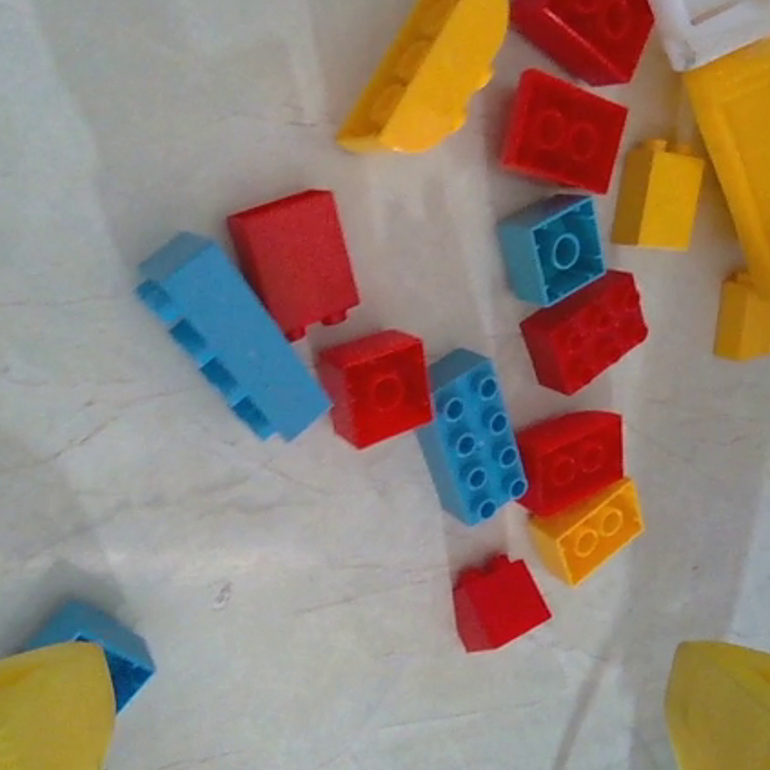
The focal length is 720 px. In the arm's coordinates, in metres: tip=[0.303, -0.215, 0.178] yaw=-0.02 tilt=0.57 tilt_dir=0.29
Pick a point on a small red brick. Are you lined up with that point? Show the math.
Small red brick: at (500, 600)
Going straight down, the gripper lands at: (118, 398)
Offset right in the picture ≈ 0.143 m
Offset up in the picture ≈ -0.108 m
Picture right, in the arm's axes = (cos(yaw), sin(yaw)) = (cos(-0.02), sin(-0.02)) = (1.000, -0.020)
Picture up, in the arm's axes = (-sin(yaw), cos(yaw)) = (0.020, 1.000)
Move = offset right × picture right + offset up × picture up = 0.143 × (1.000, -0.020) + (-0.108) × (0.020, 1.000) = (0.141, -0.111) m
Goal = tip + move = (0.303, -0.215) + (0.141, -0.111) = (0.444, -0.326) m
Length of the move = √(0.141² + (-0.111)²) = 0.179 m
Lined up (within 0.02 m)? 0.179 ≥ 0.02, so no
